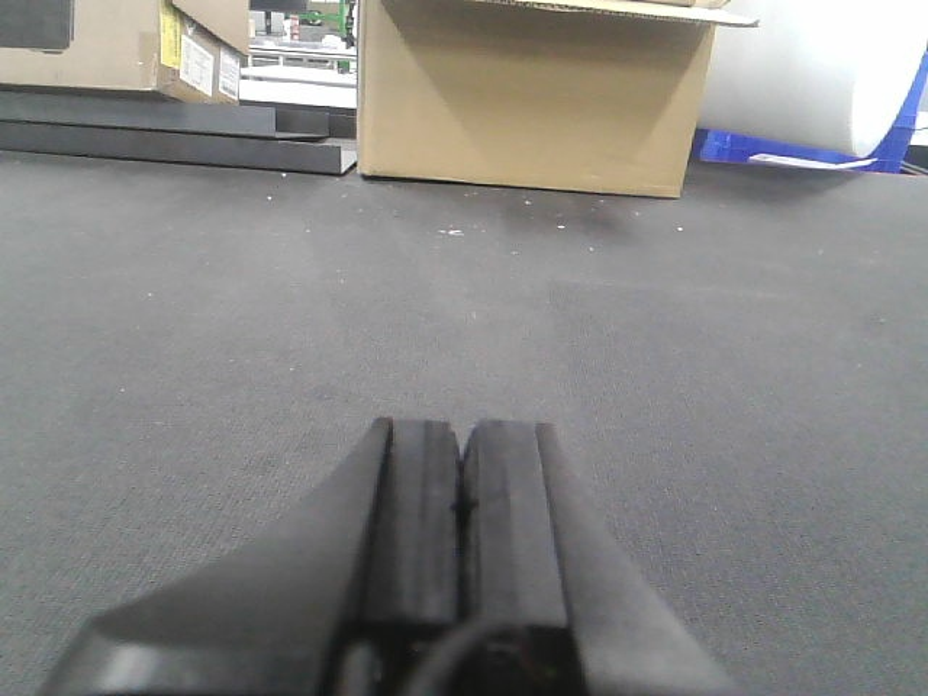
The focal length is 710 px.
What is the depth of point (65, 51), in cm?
85.4
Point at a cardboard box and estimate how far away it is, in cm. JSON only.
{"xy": [572, 94], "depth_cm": 92.3}
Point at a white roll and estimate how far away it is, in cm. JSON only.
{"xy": [819, 79], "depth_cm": 101.9}
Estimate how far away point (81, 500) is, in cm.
31.6
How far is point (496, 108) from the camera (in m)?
0.921
